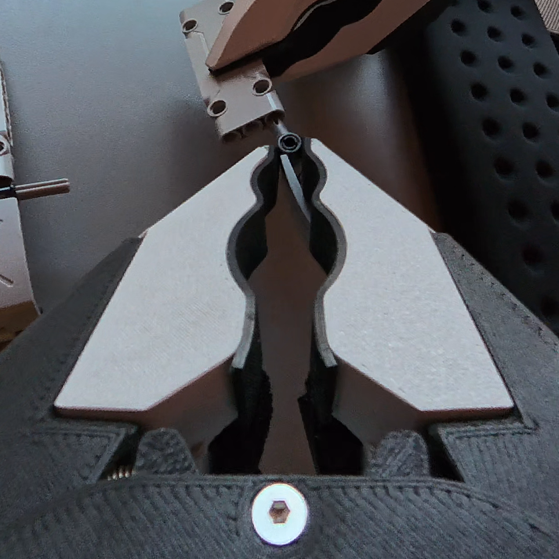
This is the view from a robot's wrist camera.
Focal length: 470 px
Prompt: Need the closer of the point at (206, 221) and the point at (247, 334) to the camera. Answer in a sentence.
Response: The nearer one is the point at (247, 334).

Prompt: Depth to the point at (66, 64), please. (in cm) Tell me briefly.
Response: Around 18.2 cm.

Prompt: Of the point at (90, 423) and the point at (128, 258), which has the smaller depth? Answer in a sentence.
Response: The point at (90, 423) is nearer the lens.

